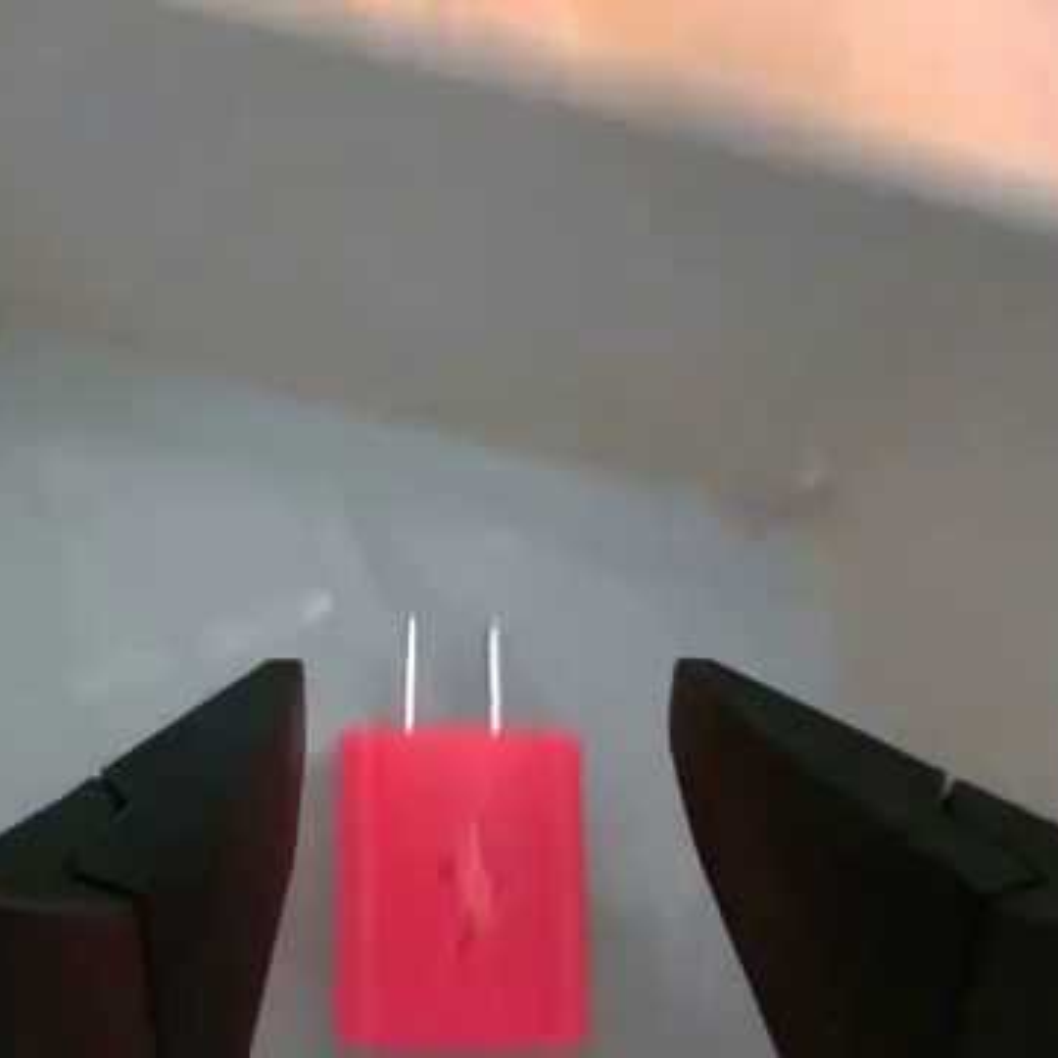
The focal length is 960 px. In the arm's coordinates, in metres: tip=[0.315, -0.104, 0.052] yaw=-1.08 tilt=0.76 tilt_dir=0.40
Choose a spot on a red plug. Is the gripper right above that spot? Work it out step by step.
Red plug: at (465, 847)
Going straight down, the gripper lands at: (471, 716)
Gap right in the image ≈ 0.000 m
Gap up in the image ≈ -0.016 m
Image right, in the arm's axes = (cos(yaw), sin(yaw)) = (cos(-1.08), sin(-1.08)) = (0.471, -0.882)
Image up, in the arm's axes = (-sin(yaw), cos(yaw)) = (0.882, 0.471)
Move = gap right × image right + gap up × image up = 0.000 × (0.471, -0.882) + (-0.016) × (0.882, 0.471) = (-0.014, -0.008) m
New position = tip + move = (0.315, -0.104) + (-0.014, -0.008) = (0.301, -0.112) m
Length of the move = √((-0.014)² + (-0.008)²) = 0.016 m
Lined up (within 0.02 m)? 0.016 < 0.02, so yes
